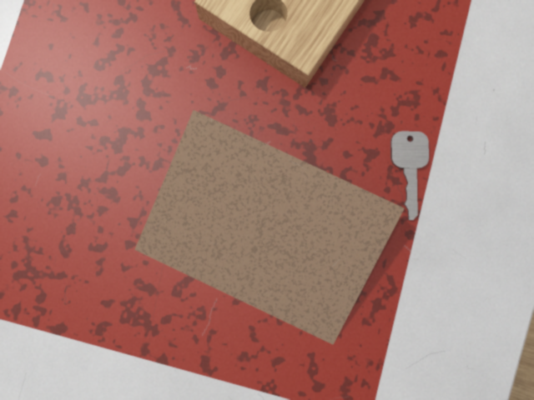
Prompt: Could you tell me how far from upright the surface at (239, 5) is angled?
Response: 90 degrees.

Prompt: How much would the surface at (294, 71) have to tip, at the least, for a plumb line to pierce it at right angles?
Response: 89 degrees.

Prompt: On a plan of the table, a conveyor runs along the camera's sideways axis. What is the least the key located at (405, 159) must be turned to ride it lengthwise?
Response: 89 degrees.

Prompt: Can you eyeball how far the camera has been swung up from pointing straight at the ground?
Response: 6 degrees.

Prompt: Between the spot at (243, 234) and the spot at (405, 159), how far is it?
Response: 108 mm.

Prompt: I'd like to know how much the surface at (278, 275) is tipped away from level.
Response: 15 degrees.

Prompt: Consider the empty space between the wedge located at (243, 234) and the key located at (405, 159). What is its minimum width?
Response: 7 mm.

